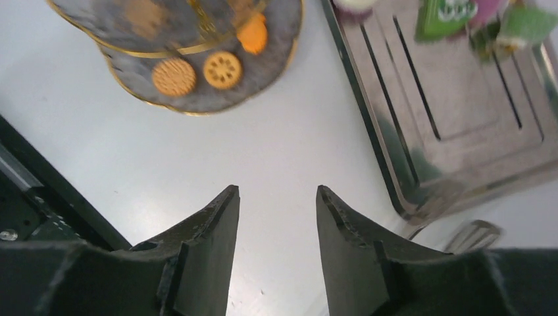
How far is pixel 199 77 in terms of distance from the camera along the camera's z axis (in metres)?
0.34

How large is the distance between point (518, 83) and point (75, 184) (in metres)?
0.56

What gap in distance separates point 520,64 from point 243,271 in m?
0.43

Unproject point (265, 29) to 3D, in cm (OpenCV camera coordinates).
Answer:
(-1.9, -15.4, 33.9)

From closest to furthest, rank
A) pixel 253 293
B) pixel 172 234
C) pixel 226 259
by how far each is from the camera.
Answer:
pixel 172 234, pixel 226 259, pixel 253 293

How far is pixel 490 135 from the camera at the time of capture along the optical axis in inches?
13.91

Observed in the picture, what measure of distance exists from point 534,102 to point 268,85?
0.34 meters

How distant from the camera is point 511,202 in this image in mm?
350

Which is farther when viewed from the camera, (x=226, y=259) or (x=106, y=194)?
(x=106, y=194)

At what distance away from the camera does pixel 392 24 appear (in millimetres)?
359

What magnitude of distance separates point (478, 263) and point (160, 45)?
24.4cm

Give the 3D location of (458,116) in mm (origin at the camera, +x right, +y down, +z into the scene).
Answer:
(223, -52, 354)

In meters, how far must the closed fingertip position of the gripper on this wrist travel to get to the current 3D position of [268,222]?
0.20

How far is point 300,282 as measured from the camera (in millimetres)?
338

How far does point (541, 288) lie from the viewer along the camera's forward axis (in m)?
0.03

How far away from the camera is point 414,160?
0.35 m

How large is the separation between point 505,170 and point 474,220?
0.242 feet

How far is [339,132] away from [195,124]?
176 mm

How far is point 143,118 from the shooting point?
0.34 m

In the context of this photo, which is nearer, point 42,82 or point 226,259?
point 226,259

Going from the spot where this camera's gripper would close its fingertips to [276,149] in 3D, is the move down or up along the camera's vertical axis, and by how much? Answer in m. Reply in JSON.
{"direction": "up", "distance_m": 0.028}

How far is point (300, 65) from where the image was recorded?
0.35m

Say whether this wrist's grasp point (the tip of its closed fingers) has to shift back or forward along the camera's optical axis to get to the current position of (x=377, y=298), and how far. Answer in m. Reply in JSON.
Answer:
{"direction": "back", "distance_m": 0.092}

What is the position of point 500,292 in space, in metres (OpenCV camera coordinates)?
(0.024, 0.015, 0.031)

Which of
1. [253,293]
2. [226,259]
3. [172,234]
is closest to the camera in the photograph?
[172,234]

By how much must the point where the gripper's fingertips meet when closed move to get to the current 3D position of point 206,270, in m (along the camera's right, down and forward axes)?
(-0.019, 0.014, -0.072)

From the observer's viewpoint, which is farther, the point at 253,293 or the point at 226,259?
the point at 253,293
